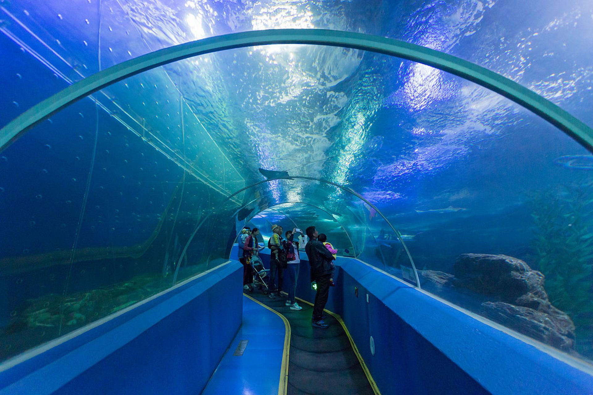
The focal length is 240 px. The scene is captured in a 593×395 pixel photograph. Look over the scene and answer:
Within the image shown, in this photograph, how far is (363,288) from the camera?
4195 millimetres

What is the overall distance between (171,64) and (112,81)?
1.28 meters

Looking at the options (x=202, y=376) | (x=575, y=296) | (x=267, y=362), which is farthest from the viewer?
(x=267, y=362)

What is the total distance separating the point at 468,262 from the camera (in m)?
4.53

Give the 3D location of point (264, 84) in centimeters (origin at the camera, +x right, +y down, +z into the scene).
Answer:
(-37, -131, 278)

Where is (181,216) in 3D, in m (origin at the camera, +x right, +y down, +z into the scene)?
(-1.70, 0.28, 3.53)

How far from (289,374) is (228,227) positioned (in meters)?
3.74

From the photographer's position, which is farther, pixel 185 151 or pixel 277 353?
pixel 277 353

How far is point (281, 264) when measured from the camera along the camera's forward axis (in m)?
7.73

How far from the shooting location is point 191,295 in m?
3.01

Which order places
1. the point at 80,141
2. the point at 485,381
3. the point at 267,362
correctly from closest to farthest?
the point at 485,381, the point at 80,141, the point at 267,362

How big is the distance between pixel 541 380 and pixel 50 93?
11.0 ft

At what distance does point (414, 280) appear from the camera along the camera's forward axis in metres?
3.88

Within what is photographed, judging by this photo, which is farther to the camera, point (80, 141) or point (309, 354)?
point (309, 354)

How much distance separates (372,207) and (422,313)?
10.4 ft

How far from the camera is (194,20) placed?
2076mm

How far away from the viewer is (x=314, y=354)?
4309 millimetres

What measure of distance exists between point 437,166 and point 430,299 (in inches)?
76.8

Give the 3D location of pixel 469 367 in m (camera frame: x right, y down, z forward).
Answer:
(1.15, 1.13, 1.58)

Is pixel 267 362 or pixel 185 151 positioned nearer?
pixel 185 151

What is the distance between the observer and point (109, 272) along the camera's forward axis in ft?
7.07

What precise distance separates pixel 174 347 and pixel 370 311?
9.06 feet

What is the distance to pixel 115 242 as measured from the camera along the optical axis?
2.22 m
